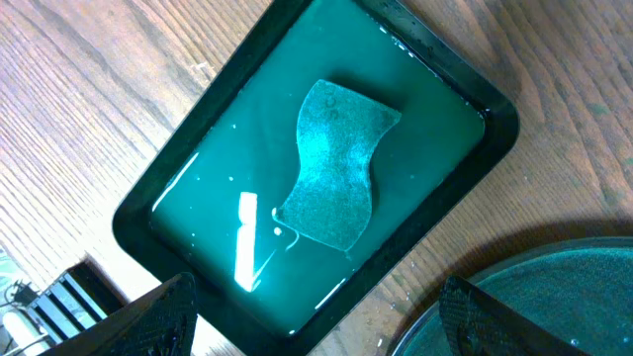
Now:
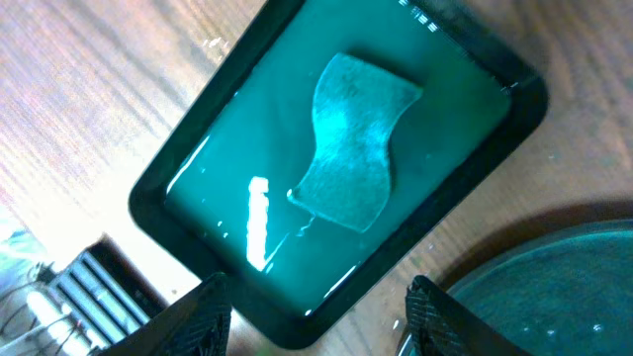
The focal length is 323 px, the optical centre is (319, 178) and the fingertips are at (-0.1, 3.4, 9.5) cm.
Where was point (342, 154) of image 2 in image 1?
[325, 176]
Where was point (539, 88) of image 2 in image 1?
[511, 113]
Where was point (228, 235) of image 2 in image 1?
[214, 254]
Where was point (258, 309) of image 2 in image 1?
[242, 329]
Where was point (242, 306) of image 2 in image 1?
[226, 326]
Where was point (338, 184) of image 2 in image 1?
[321, 205]
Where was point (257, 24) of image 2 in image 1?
[242, 50]
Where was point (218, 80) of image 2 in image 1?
[204, 103]
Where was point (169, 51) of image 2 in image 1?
[156, 74]
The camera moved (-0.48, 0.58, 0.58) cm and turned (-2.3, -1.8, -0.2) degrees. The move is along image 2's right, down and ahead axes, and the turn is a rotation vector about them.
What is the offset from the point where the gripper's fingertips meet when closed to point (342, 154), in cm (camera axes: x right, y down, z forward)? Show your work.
In image 1: (325, 176)
Lens distortion: small
Without the rotation = (325, 176) rotated by (2.3, 1.8, 0.2) degrees = (335, 163)
Parallax in y = 163 − 154 = 9 px, too small to triangulate
Depth by eye ≈ 23.6 cm
Right of the camera = (x − centre x) × depth / focal length = (342 − 319) × 23.6 / 323 = 1.7 cm
Down from the camera = (y − centre y) × depth / focal length = (154 − 178) × 23.6 / 323 = -1.8 cm
From the fingertips = (right, down, depth) − fingertips = (1.7, -1.8, 23.6) − (-0.1, 3.4, 9.5) = (1.8, -5.2, 14.1) cm
Would the fingertips close on that exact spot? no
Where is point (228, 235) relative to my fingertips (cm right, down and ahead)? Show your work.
In image 1: (214, 254)
Lens distortion: small
Without the rotation = (214, 254) rotated by (2.3, 1.8, 0.2) degrees = (226, 239)
Parallax in y = 239 − 235 = 4 px, too small to triangulate
Depth by eye ≈ 28.6 cm
Right of the camera = (x − centre x) × depth / focal length = (228 − 319) × 28.6 / 323 = -8.1 cm
Down from the camera = (y − centre y) × depth / focal length = (235 − 178) × 28.6 / 323 = 5.0 cm
From the fingertips = (right, down, depth) − fingertips = (-8.1, 5.0, 28.6) − (-0.1, 3.4, 9.5) = (-8.0, 1.6, 19.1) cm
Would the fingertips close on that exact spot? no
